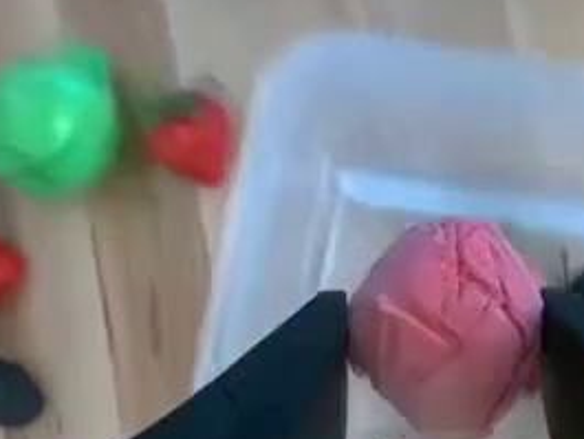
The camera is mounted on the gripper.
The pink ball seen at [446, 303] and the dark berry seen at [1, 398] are 21 cm apart.
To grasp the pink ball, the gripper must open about 3 cm.
